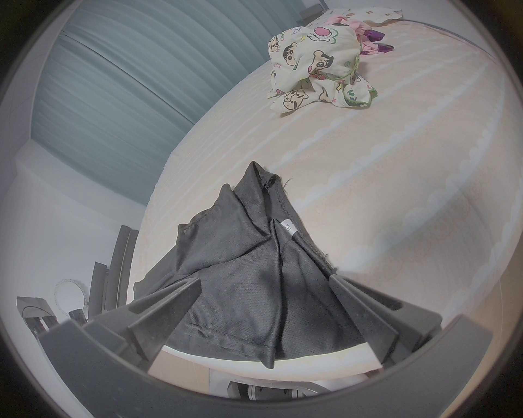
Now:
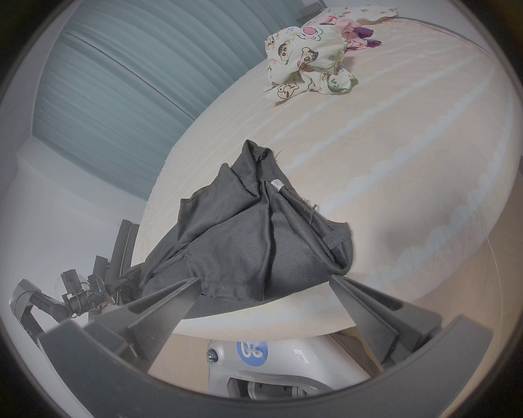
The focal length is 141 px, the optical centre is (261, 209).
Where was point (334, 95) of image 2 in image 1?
[351, 109]
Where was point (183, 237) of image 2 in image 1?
[182, 268]
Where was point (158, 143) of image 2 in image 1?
[157, 148]
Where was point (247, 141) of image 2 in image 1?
[252, 163]
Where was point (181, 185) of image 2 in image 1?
[178, 200]
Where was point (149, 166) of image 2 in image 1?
[148, 171]
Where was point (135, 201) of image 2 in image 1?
[134, 206]
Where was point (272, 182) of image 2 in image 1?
[282, 223]
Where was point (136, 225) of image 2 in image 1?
[135, 232]
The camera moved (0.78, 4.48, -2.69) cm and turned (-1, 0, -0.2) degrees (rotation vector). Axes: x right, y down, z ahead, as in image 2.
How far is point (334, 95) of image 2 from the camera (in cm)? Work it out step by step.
Match in image 1: (351, 109)
Lens distortion: too large to triangulate
Depth by eye: about 17.9 cm
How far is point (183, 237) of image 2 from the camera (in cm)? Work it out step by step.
Match in image 1: (182, 268)
Lens distortion: too large to triangulate
Depth by eye: about 23.1 cm
